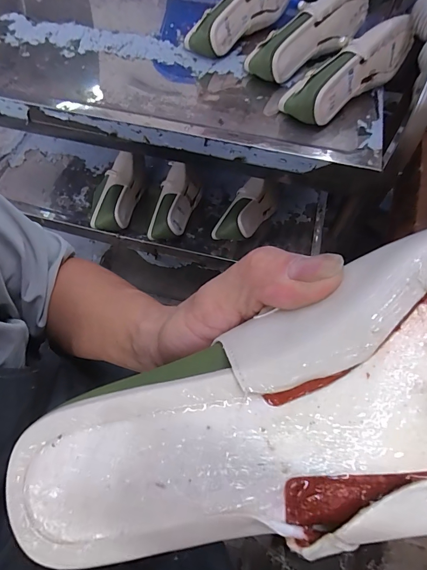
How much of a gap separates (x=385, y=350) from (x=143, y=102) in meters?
0.569

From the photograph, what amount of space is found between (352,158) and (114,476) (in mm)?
498

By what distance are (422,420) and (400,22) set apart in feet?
2.029

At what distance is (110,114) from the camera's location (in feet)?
1.744

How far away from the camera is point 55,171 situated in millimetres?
874

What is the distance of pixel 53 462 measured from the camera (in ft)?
0.383

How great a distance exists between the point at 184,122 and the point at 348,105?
0.248 metres

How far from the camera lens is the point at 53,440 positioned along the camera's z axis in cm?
11.9

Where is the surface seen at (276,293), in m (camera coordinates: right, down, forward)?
(0.022, 0.003, 0.124)

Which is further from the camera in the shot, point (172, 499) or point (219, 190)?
point (219, 190)

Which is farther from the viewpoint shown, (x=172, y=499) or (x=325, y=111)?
(x=325, y=111)

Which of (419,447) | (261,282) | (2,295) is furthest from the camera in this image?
(2,295)

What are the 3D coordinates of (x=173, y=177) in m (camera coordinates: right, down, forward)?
(-0.089, -0.233, 0.771)

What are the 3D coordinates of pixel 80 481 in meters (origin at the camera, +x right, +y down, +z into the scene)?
(-0.045, 0.066, 0.115)

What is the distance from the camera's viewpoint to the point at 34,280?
0.295m

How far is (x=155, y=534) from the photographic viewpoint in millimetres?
111

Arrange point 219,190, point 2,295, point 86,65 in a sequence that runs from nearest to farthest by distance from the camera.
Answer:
point 2,295 < point 86,65 < point 219,190

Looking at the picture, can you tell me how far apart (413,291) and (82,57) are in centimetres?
71.3

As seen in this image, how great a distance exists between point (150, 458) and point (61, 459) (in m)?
0.031

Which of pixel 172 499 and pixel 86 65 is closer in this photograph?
pixel 172 499

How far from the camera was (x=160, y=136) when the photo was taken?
0.521 metres

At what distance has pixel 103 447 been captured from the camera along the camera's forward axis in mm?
117

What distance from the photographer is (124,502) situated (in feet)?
0.370
